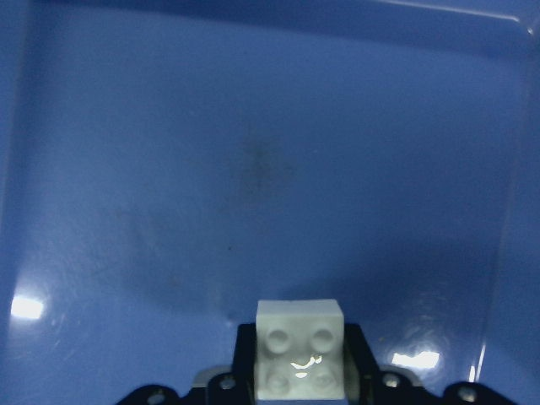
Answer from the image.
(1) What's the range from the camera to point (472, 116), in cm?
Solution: Estimated at 16 centimeters.
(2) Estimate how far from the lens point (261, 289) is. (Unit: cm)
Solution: About 17 centimeters from the camera.
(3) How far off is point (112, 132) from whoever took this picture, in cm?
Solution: It's roughly 17 centimeters from the lens.
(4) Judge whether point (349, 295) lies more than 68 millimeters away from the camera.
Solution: Yep
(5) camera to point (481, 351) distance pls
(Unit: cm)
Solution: It's roughly 16 centimeters from the lens.
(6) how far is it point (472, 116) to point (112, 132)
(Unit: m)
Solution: The distance is about 0.15 meters.
